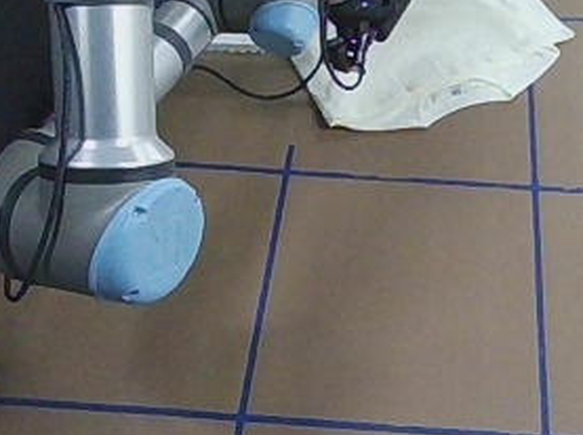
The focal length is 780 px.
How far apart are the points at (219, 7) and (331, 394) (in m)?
0.521
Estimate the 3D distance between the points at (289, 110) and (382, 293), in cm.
38.4
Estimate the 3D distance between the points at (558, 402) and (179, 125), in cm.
75.0
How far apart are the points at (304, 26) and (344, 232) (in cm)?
36.1
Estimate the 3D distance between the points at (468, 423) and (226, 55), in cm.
78.2
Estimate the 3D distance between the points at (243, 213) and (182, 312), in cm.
18.3
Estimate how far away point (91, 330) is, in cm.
109.0
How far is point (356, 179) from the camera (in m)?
1.243
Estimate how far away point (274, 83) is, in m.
1.360
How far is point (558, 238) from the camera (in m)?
1.180
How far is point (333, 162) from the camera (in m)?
1.262
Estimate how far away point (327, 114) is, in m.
1.307
